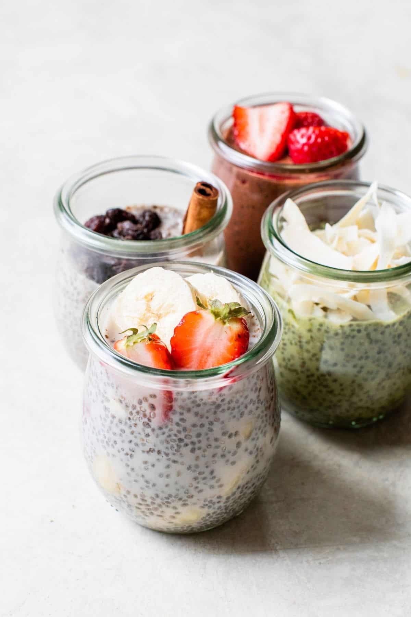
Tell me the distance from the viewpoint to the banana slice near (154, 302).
About 42.0 cm from the camera.
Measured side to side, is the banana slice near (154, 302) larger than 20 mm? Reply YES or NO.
YES
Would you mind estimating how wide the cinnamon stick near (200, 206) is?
It measures about 1.1 cm.
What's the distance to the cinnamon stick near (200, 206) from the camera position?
Depth: 47.6 cm.
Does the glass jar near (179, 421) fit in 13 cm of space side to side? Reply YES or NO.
YES
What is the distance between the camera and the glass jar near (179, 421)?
Maybe 40.2 cm.
